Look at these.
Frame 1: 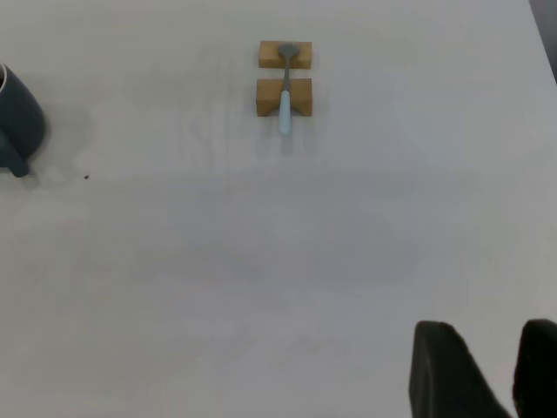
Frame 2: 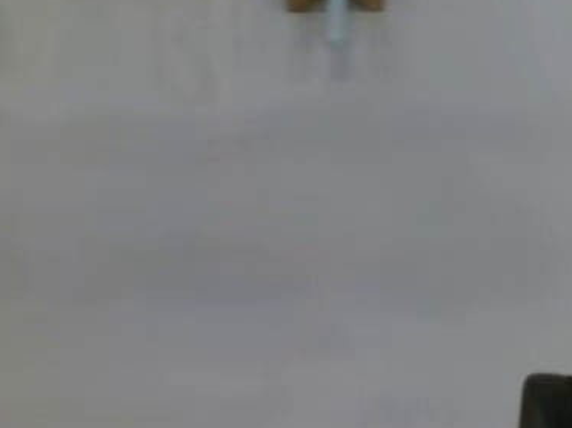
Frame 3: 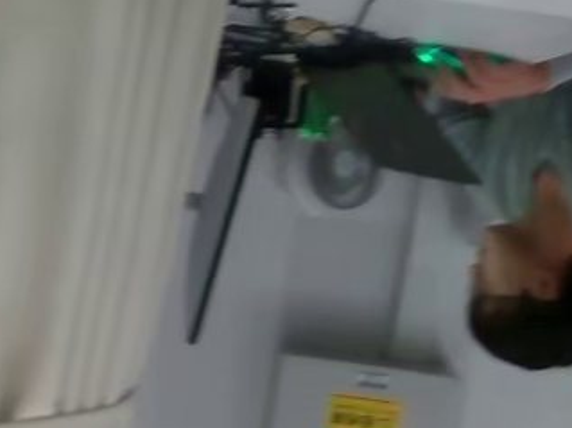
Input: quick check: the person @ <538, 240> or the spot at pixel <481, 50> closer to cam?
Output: the spot at pixel <481, 50>
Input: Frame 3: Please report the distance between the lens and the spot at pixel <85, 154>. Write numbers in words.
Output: seven hundred fifty-three millimetres
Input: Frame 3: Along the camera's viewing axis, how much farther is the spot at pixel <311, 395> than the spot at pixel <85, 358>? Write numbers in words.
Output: two thousand seven hundred thirty-eight millimetres
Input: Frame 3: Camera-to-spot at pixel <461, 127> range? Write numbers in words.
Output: two thousand two hundred thirty millimetres
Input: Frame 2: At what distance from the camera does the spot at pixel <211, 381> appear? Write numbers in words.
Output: four hundred seventy-nine millimetres
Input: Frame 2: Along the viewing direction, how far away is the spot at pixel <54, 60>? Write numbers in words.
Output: five hundred seventy-seven millimetres
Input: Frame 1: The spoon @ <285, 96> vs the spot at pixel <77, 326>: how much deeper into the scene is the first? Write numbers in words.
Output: eighty-six millimetres
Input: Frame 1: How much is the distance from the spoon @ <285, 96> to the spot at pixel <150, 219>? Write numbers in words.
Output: one hundred ninety-one millimetres
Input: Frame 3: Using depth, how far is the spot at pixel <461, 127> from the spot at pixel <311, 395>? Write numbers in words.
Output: one thousand five hundred thirty-two millimetres
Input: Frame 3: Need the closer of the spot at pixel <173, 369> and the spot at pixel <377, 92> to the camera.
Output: the spot at pixel <377, 92>
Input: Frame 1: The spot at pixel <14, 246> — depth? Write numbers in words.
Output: five hundred fifteen millimetres
